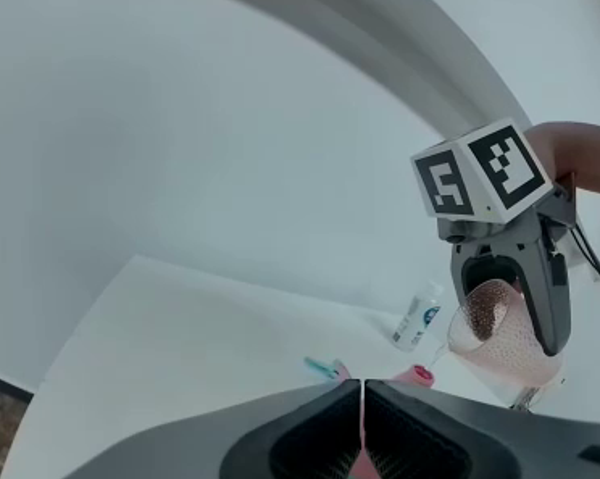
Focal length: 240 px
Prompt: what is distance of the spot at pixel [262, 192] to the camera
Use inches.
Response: Approximately 22.3 inches.

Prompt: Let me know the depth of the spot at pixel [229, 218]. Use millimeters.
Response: Approximately 569 millimeters.

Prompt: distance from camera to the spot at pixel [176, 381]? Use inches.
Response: Approximately 10.5 inches.

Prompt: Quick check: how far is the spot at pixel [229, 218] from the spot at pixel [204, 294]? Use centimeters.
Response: Approximately 18.4 centimeters.

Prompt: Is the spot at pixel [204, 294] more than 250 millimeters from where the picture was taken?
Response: Yes.

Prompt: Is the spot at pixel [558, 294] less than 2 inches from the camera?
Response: No.

